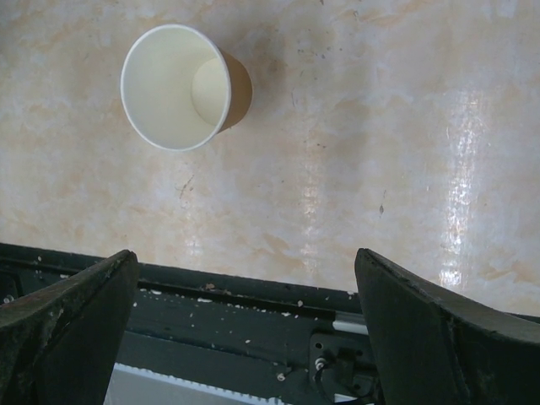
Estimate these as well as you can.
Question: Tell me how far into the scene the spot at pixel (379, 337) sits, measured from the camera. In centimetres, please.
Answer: Approx. 12.4 centimetres.

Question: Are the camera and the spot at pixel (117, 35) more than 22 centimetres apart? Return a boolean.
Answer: True

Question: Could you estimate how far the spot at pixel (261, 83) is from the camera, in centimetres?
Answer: Approx. 33.0 centimetres.

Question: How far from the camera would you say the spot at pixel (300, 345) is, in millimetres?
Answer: Approx. 386 millimetres.

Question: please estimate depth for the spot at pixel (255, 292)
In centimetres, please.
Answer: Approx. 39.6 centimetres.

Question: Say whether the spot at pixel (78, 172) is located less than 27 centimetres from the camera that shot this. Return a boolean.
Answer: False

